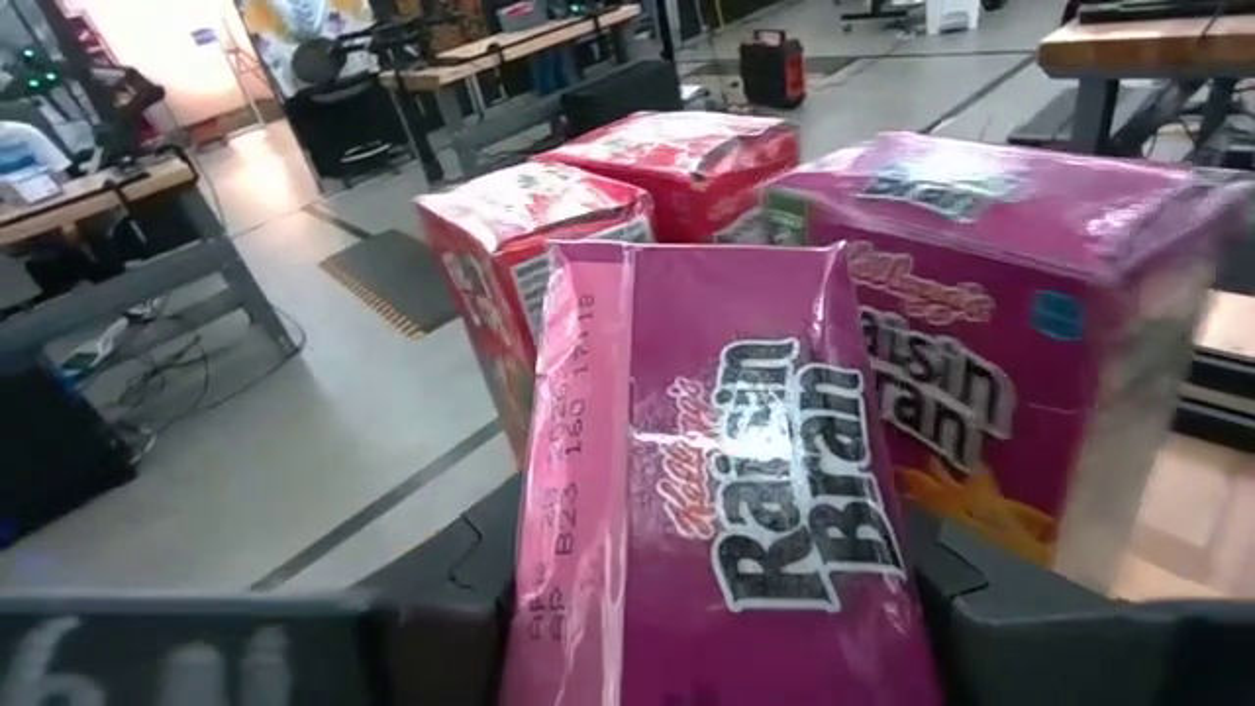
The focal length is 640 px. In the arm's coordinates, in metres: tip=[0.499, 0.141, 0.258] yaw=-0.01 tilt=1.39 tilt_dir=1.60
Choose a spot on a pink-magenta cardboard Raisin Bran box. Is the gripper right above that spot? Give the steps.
Pink-magenta cardboard Raisin Bran box: pixel (716, 510)
Spot straight below the gripper: (690, 468)
Error right in the picture ~ 0.004 m
Error up in the picture ~ -0.039 m
Picture right, in the arm's axes = (cos(yaw), sin(yaw)) = (cos(-0.01), sin(-0.01)) = (1.000, -0.010)
Picture up, in the arm's axes = (-sin(yaw), cos(yaw)) = (0.010, 1.000)
Move = error right * picture right + error up * picture up = 0.004 * (1.000, -0.010) + (-0.039) * (0.010, 1.000) = (0.004, -0.039) m
Target = tip + move = (0.499, 0.141) + (0.004, -0.039) = (0.503, 0.102) m
Length of the move = sqrt(0.004**2 + (-0.039)**2) = 0.039 m
Lined up (within 0.02 m)? 0.039 >= 0.02, so no
